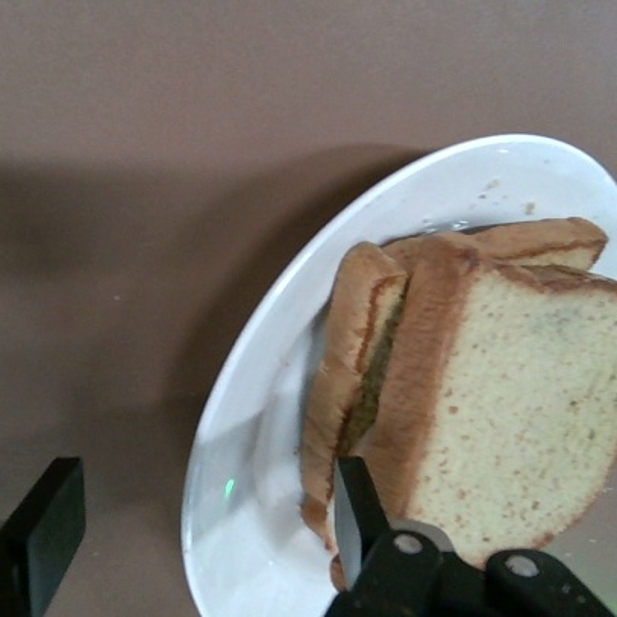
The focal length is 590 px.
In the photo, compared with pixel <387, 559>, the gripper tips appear higher.
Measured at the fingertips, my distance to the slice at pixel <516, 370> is 10 centimeters.
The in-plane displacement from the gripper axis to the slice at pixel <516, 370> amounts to 9 centimeters right and 3 centimeters up.
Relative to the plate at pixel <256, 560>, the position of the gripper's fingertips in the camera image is higher.
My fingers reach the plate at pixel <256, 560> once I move 1 centimeter to the right, 5 centimeters down and 5 centimeters forward.
